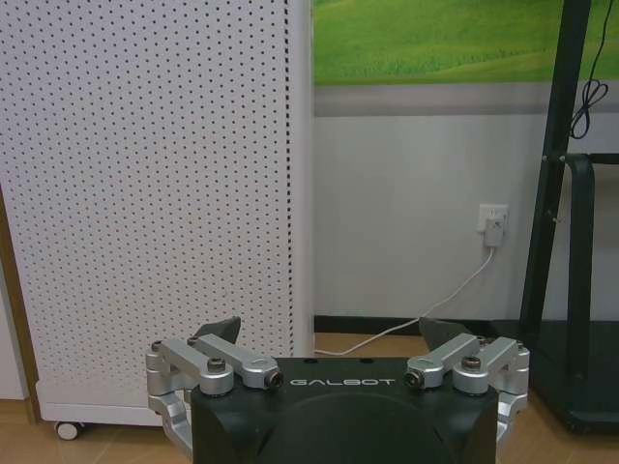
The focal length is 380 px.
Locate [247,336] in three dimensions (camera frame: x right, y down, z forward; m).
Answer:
(-0.117, 0.181, 0.696)

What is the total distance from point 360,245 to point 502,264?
0.435 m

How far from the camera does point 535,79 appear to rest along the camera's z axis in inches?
40.17

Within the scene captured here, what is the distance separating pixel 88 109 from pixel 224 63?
0.240 metres

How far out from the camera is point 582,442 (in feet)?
2.606

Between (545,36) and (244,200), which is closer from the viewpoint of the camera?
(244,200)

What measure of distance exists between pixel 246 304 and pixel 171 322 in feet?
0.486

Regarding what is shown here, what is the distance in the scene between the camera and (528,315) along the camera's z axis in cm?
105.1

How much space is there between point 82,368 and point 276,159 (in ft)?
1.862

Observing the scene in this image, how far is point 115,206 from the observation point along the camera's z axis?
0.653 meters

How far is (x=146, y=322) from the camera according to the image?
0.707m

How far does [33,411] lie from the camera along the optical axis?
0.835 meters

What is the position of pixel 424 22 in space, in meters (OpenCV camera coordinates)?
(0.302, -0.576, 1.009)

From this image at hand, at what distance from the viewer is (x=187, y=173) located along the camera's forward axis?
630mm

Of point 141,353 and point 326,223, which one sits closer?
point 141,353

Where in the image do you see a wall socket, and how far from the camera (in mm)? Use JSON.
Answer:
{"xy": [492, 210], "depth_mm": 1109}

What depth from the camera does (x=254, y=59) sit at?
57.9 centimetres

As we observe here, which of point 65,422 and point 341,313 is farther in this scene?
point 341,313
